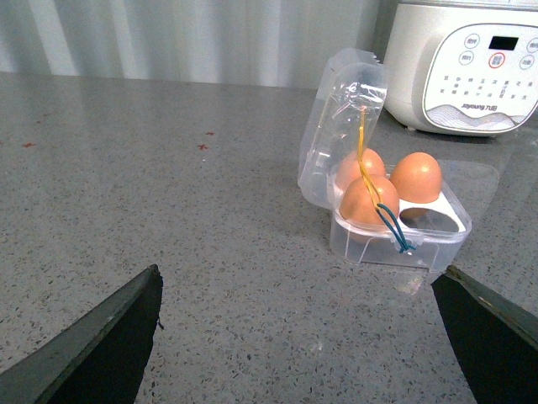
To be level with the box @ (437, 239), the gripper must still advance 10.9 cm.
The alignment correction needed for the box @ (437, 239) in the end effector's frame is 10.7 cm right and 6.4 cm down.
